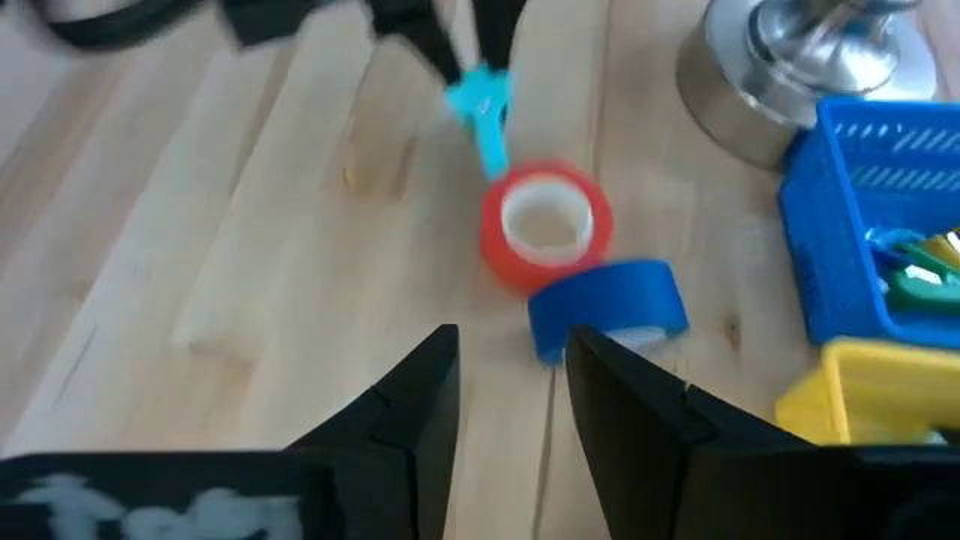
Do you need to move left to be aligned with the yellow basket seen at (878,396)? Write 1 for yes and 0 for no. 0
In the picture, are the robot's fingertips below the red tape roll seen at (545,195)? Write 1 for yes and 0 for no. 1.
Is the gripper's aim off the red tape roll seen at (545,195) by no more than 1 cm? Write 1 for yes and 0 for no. 0
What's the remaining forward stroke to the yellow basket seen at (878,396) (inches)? Approx. 2.9 in.
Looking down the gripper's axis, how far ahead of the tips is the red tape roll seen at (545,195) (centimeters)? Approx. 14.5 cm.
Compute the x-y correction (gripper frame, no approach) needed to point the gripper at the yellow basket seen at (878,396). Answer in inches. Right 6.1 in, down 2.5 in.
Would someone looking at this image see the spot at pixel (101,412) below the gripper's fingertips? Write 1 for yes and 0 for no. 1.
